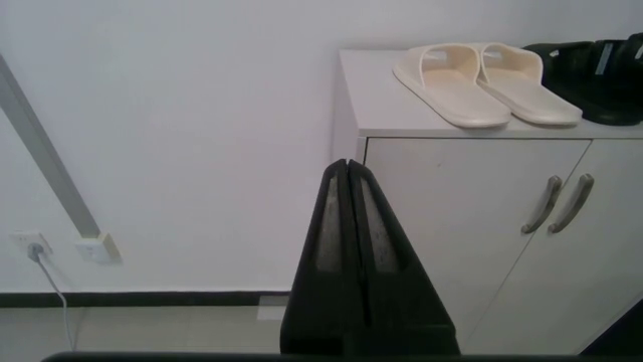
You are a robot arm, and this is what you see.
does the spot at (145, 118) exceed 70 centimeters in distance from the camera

no

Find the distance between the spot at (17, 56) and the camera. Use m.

0.450 meters

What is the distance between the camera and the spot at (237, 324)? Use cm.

78.4 centimeters

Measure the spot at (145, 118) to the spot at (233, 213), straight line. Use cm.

23.0 centimeters

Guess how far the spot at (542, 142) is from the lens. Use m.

0.296 meters

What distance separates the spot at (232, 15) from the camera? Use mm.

435 millimeters

